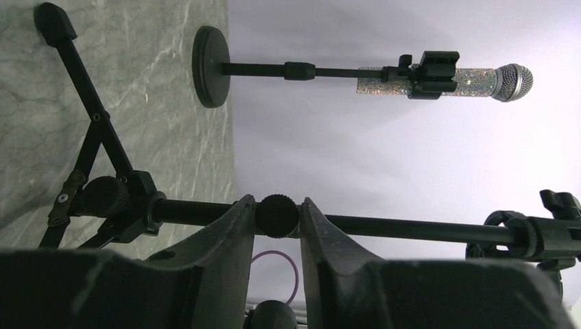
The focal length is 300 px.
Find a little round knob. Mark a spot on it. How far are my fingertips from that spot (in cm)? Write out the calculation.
Where the fingertips would meet: at (277, 201), depth ≈ 14.9 cm
Little round knob: at (277, 215), depth ≈ 14.3 cm
Forward = object depth - fingertip depth = 14.3 - 14.9 = -0.6 cm
Right of the fingertips ≈ 0.0 cm
Down from the fingertips ≈ 0.6 cm
Total distance = √(forward² + right² + down²) = √((-0.6)² + 0.0² + 0.6²) = 0.8 cm
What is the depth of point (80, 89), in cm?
16.8
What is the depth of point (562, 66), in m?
0.490
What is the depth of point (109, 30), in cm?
22.2
